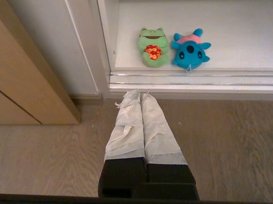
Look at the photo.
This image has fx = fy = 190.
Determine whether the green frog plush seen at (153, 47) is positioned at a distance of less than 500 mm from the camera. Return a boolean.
False

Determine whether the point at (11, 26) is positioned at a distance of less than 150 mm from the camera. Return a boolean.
False

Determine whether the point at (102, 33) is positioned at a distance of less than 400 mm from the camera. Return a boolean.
False

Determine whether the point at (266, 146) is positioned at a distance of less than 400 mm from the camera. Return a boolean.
False

